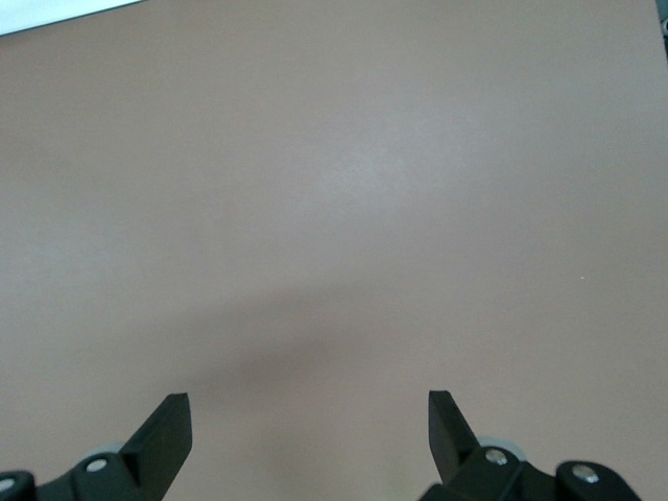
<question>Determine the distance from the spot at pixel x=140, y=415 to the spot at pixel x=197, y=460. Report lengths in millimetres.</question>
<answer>119 mm</answer>
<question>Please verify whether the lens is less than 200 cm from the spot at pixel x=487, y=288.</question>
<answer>yes</answer>
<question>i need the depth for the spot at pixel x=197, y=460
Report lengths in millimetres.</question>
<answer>659 mm</answer>
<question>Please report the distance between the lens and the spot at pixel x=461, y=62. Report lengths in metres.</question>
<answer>0.621 m</answer>
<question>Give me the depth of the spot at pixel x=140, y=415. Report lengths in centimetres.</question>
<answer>65.5 cm</answer>
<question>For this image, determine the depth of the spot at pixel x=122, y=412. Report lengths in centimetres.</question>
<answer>66.0 cm</answer>
